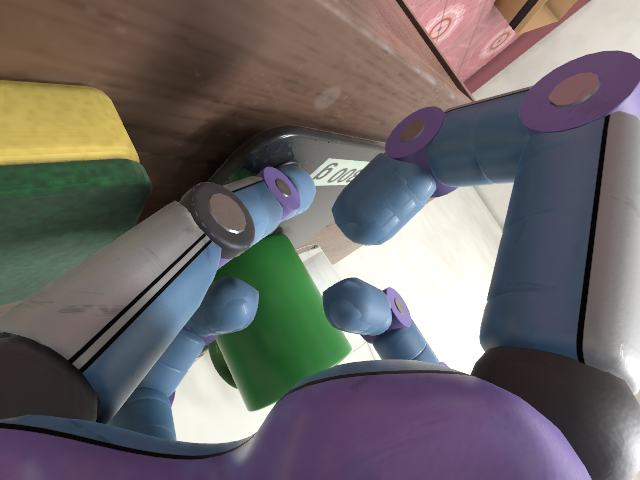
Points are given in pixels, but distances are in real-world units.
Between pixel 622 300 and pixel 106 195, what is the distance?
0.344 ft

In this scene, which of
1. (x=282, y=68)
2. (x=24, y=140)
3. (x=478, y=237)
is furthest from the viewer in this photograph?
(x=478, y=237)

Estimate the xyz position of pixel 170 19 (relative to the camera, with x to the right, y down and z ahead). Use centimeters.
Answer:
(-3.8, -5.6, 9.3)

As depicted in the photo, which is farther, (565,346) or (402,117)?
(402,117)

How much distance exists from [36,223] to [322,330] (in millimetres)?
171

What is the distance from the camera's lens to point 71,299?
0.191 ft

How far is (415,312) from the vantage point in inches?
39.33

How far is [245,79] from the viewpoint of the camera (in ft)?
0.419

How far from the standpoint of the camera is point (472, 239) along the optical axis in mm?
1817

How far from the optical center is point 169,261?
7.5 centimetres

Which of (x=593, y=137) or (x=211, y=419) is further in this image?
(x=211, y=419)

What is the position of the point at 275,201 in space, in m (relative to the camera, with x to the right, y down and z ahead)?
(-0.015, -0.013, 0.127)

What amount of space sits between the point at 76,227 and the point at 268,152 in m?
0.072

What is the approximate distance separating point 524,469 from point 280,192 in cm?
11.6

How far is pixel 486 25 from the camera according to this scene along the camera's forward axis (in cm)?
193.2

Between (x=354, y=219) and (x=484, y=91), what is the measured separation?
8.985 feet

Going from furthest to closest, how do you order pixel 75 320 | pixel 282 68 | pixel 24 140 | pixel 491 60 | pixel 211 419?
pixel 491 60 → pixel 211 419 → pixel 282 68 → pixel 24 140 → pixel 75 320

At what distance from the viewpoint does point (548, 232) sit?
6.1 cm

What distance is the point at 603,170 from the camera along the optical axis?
0.204 ft

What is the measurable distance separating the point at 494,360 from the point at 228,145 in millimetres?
137

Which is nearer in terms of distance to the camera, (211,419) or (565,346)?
(565,346)

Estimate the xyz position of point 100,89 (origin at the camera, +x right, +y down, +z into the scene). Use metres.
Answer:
(-0.061, -0.042, 0.102)

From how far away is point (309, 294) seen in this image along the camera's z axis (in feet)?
0.790
